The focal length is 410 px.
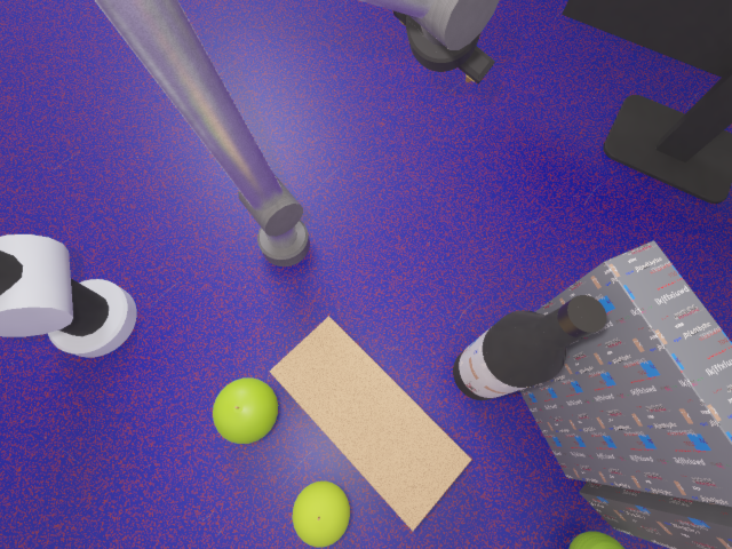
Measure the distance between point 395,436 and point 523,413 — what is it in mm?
196

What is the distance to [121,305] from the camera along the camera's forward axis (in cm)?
58.5

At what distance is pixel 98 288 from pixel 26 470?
24.9 centimetres

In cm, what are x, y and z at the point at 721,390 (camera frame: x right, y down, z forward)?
(25.8, 8.4, 29.9)

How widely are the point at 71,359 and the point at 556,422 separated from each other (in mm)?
669

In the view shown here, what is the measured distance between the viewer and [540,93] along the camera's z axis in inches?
31.50

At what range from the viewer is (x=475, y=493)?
536 mm

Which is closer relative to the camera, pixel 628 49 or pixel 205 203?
pixel 205 203

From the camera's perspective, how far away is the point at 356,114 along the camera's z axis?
0.770 meters

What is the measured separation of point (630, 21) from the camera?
62.5 centimetres

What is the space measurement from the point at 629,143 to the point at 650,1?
0.229m

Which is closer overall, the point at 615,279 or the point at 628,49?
the point at 615,279

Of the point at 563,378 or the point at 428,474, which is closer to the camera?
the point at 563,378

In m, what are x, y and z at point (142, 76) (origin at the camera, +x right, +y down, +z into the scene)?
(-0.433, -0.384, 0.795)

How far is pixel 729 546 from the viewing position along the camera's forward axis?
338 millimetres

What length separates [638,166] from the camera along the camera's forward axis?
727mm

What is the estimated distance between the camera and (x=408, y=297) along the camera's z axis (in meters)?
0.636
